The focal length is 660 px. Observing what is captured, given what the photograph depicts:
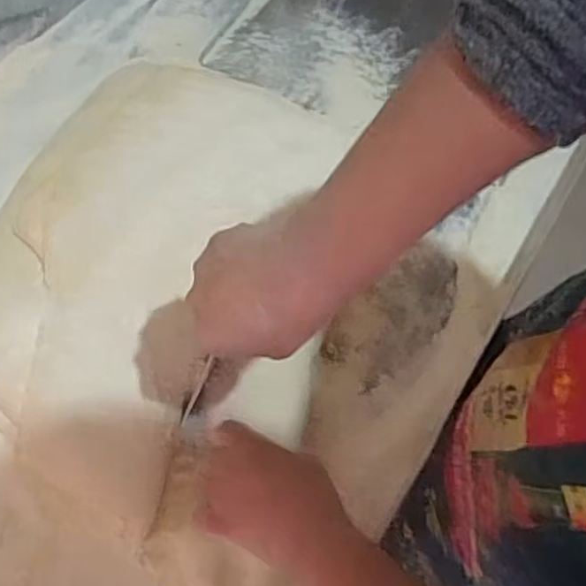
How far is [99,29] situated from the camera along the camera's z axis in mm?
776

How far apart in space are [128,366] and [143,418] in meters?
0.04

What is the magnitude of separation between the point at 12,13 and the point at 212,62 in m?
0.24

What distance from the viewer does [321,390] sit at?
1.914ft

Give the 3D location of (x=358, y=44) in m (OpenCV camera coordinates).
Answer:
(0.075, -0.295, 0.782)

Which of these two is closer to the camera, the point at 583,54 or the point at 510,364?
the point at 583,54

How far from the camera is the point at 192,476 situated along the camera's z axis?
0.54 meters

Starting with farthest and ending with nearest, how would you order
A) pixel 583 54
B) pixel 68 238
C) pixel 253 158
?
pixel 253 158
pixel 68 238
pixel 583 54

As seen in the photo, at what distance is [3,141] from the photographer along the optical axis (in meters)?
0.68

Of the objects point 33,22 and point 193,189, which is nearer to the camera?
point 193,189

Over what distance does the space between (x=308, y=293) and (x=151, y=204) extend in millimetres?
275

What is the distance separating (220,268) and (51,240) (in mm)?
265

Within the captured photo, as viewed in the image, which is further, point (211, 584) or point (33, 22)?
point (33, 22)

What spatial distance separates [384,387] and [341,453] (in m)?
0.08

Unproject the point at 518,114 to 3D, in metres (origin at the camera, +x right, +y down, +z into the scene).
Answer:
(0.092, -0.075, 0.287)

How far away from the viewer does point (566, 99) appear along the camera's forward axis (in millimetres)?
280

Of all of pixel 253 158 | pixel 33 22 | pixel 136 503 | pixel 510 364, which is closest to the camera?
pixel 510 364

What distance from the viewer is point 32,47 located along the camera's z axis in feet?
2.44

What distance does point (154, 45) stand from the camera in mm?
771

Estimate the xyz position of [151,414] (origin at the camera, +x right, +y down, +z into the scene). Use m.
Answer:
(-0.112, 0.095, 0.509)

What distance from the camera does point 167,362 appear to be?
522mm

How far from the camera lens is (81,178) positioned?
22.80 inches

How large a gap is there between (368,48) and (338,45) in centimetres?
3.5
